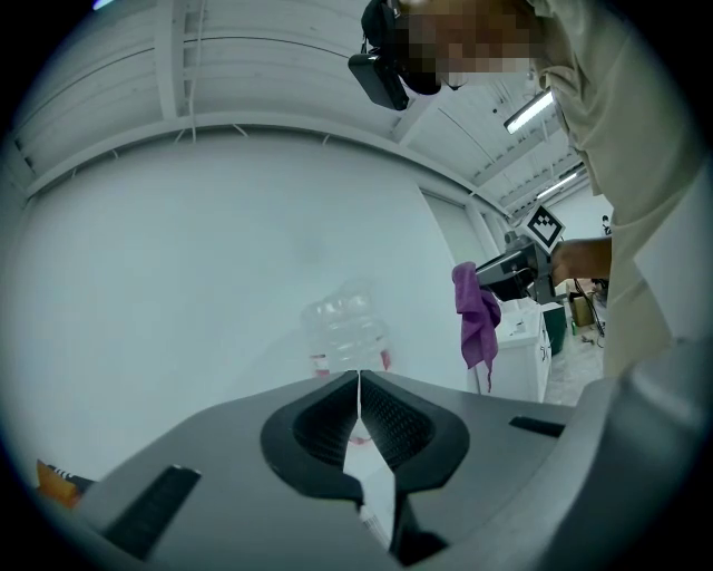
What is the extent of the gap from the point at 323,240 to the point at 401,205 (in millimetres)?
712

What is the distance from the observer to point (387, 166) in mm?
1247

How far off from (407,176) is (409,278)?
0.993 m

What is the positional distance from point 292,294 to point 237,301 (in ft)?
0.757

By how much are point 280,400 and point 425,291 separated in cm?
111.3

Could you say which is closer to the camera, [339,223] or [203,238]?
[203,238]

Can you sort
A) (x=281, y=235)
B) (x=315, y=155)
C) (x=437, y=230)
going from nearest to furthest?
(x=281, y=235) → (x=315, y=155) → (x=437, y=230)

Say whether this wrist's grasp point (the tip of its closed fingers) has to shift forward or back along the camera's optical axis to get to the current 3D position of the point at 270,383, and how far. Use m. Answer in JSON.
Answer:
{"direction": "forward", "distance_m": 0.467}

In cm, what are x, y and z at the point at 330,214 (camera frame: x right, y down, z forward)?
(-15.4, -39.8, 89.1)

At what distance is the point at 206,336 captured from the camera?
0.516m

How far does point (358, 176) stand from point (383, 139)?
0.551 metres

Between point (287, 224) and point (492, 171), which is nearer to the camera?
point (287, 224)

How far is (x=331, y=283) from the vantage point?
0.797m

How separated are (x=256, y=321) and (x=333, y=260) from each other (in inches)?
17.85

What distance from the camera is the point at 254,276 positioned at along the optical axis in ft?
2.142

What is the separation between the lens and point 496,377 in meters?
1.015

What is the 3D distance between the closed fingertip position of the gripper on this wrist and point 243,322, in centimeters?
67.8

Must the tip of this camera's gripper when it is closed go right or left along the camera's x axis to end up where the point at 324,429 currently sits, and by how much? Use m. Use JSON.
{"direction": "left", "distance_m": 0.025}

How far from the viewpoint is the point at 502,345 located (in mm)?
974

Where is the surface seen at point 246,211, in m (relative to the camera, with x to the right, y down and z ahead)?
(-0.542, -0.364, 0.695)

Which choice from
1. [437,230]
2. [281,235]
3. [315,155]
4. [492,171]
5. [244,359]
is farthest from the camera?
[492,171]

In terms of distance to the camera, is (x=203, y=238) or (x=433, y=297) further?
(x=433, y=297)

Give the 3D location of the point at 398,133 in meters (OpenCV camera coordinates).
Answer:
(0.375, -1.419, 1.223)

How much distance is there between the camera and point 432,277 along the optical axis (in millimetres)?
1140

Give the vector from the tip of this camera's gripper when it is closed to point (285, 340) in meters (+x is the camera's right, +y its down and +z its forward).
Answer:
(-0.306, 0.174, 0.536)

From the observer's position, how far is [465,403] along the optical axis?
0.201 feet

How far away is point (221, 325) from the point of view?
55.2cm
